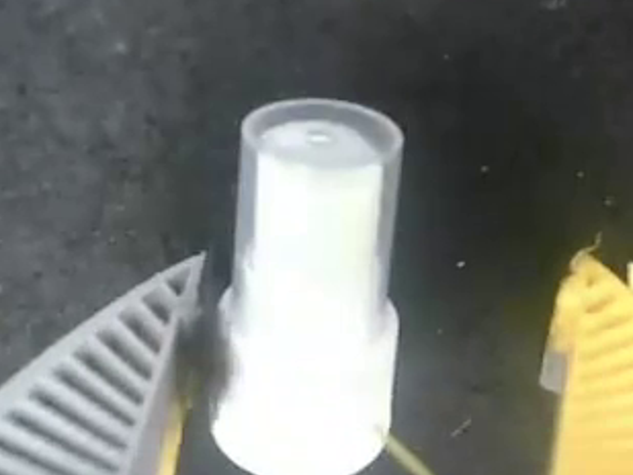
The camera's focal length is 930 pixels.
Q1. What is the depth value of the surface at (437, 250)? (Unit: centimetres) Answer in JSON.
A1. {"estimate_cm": 12.0}

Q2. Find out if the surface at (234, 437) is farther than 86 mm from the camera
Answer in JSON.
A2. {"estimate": true}

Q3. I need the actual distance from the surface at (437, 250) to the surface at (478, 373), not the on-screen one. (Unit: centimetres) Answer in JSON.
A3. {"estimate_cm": 2.2}

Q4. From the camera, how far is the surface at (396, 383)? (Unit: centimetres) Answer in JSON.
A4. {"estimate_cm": 13.3}

